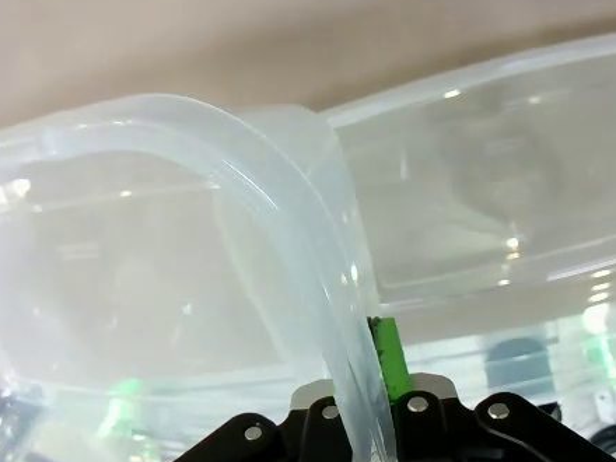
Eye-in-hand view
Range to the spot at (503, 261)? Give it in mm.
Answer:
355 millimetres
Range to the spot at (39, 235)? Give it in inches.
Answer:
16.8 inches
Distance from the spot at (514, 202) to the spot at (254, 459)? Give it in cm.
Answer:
28.8 centimetres
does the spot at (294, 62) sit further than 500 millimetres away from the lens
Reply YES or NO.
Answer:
NO
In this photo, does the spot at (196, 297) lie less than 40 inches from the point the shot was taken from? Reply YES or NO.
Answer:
YES
